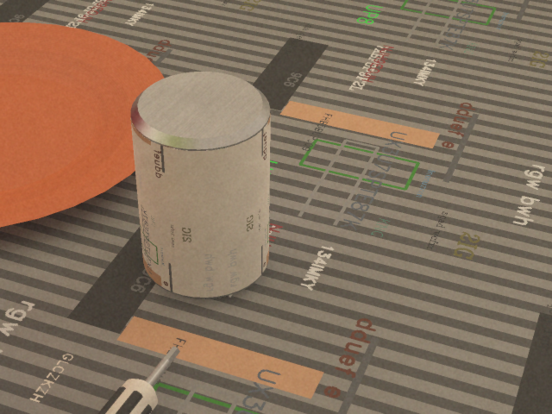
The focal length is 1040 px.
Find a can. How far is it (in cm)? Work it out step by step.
Location: (203, 183)
Endpoints: (200, 72), (200, 298)
Size in the image = 298 − 72 = 226 px
Actual size ≈ 12.6 cm
Depth = focal length × actual size ÷ size in the image = 1040 × 12.6 ÷ 226 = 58.0 cm
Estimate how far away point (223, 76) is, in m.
0.57
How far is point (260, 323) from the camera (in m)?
0.58
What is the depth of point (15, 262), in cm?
61.5
